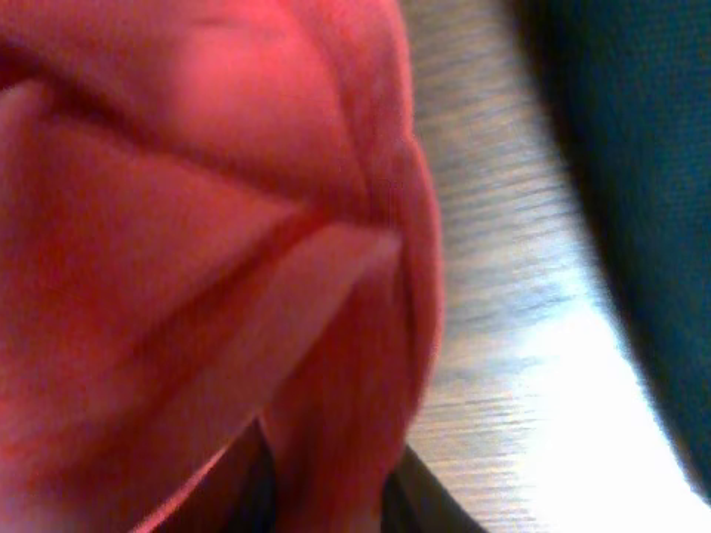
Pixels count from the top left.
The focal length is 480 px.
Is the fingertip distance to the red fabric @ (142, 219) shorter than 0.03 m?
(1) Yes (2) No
(2)
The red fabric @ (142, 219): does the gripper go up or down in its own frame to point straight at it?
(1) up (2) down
(1)
